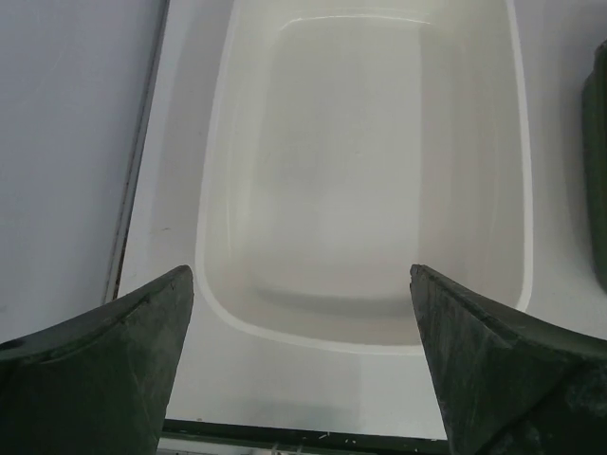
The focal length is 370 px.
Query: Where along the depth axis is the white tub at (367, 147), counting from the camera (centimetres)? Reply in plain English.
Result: The white tub at (367, 147) appears at a camera distance of 47.3 centimetres.
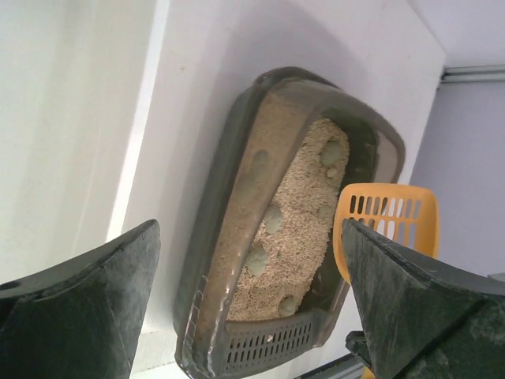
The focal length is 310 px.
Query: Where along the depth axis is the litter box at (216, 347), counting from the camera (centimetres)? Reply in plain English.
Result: The litter box at (216, 347) appears at a camera distance of 29.5 centimetres.
